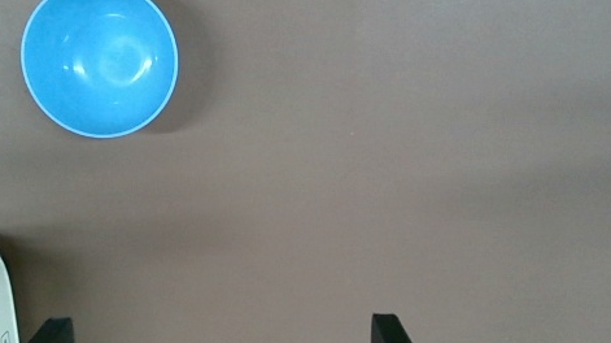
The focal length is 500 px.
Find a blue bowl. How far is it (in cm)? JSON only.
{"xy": [99, 55], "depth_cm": 47.5}
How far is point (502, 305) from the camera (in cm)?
52.0
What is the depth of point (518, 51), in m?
0.474
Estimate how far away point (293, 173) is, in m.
0.498
